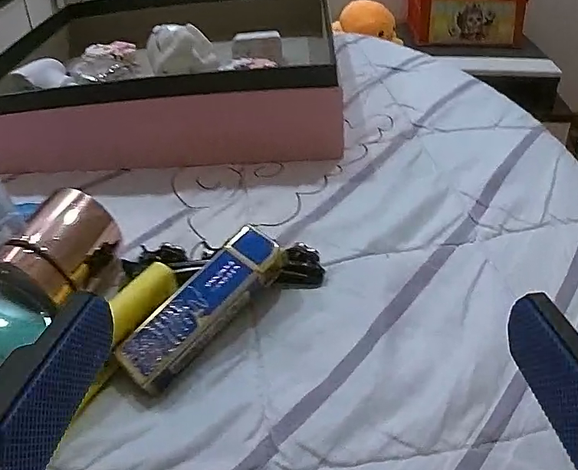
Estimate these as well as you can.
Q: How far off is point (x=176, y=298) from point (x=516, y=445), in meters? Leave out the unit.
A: 0.135
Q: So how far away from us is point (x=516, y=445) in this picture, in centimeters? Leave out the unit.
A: 13.5
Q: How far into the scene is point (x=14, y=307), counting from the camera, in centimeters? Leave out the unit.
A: 17.0
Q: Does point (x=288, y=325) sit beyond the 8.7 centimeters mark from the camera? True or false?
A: True
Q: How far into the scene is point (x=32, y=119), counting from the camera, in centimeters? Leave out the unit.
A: 26.0
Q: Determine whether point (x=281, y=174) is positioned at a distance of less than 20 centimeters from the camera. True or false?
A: False
